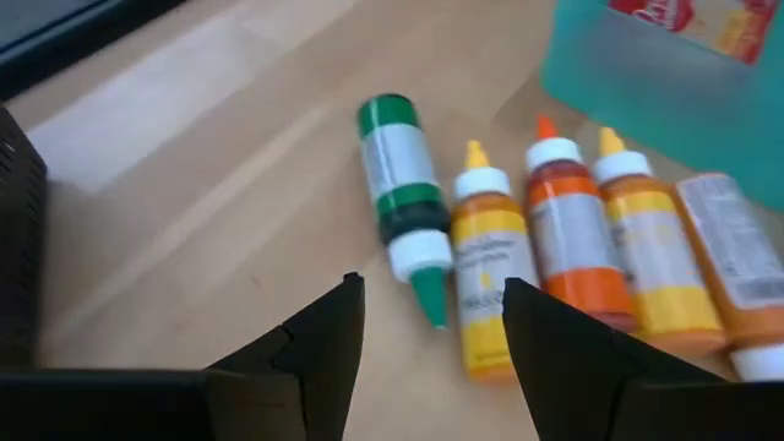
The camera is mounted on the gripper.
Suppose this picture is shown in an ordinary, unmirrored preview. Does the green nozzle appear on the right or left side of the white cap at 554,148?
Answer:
Left.
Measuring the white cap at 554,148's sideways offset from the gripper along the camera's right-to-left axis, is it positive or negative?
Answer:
Negative.
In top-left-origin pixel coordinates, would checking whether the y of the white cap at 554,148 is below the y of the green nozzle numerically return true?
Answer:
Yes.
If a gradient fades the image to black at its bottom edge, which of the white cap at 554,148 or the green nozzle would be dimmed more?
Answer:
The green nozzle.
